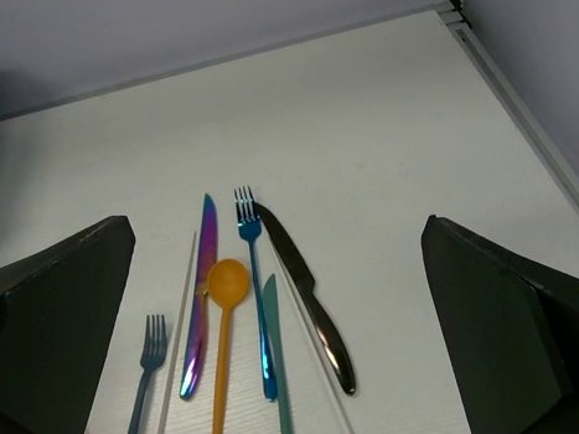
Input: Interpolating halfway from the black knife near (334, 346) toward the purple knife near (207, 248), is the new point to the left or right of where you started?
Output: left
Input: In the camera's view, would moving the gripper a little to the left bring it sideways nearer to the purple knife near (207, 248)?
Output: yes
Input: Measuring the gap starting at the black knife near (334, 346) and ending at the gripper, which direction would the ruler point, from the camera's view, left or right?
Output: left
